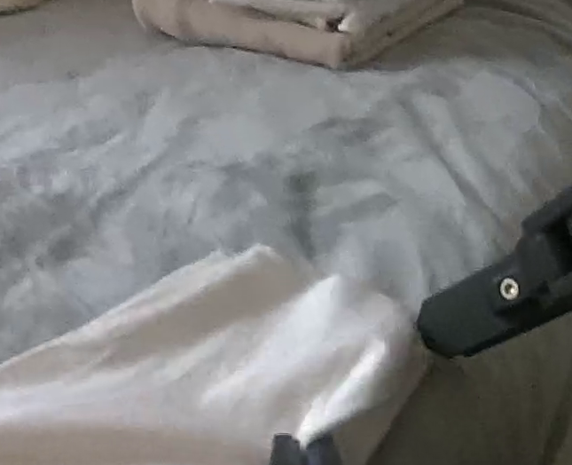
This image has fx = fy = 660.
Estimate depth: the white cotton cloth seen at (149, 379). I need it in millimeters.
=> ~186 millimeters.
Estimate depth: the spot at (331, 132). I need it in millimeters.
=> ~333 millimeters.
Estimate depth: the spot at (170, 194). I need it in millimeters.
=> ~295 millimeters.
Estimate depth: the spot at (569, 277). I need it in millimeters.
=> ~120 millimeters.
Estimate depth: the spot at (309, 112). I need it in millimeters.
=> ~356 millimeters.
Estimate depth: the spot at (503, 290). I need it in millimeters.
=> ~150 millimeters.
